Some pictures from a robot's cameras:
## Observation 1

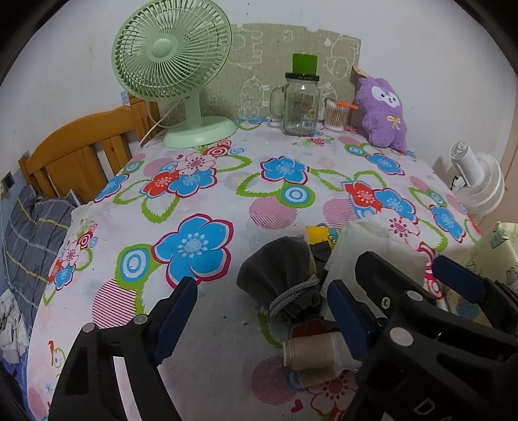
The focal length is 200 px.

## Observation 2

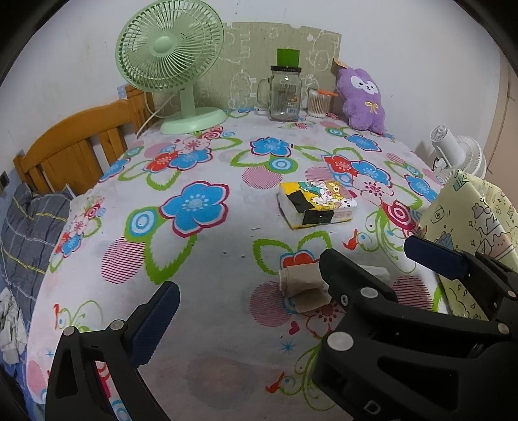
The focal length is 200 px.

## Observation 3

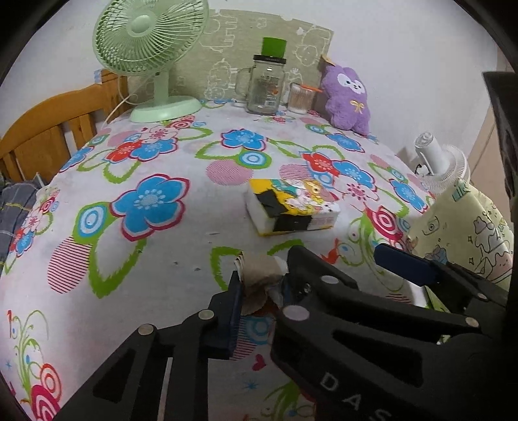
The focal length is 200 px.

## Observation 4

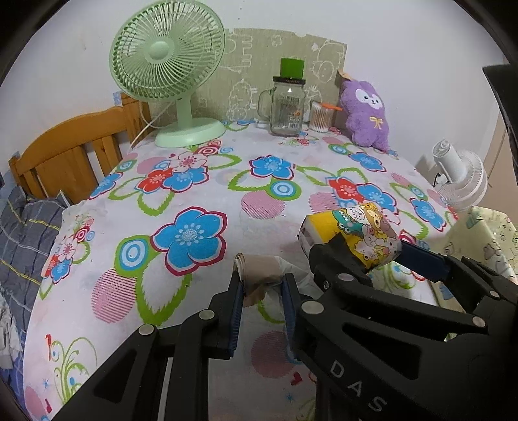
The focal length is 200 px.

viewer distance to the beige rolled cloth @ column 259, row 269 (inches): 5
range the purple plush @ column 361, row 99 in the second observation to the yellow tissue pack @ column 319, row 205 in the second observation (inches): 17
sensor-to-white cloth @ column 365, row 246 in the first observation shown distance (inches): 5
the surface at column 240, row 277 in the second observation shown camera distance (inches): 6
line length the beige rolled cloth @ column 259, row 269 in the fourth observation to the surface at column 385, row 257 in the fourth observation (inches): 4
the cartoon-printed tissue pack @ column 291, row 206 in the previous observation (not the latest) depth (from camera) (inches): 6
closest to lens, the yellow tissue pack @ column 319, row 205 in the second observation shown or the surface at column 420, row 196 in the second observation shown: yellow tissue pack @ column 319, row 205 in the second observation shown
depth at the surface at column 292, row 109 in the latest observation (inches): 15
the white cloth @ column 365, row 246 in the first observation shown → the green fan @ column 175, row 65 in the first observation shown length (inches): 14
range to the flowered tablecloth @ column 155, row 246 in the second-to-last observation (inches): 6
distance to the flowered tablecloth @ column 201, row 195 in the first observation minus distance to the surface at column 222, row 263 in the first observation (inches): 3
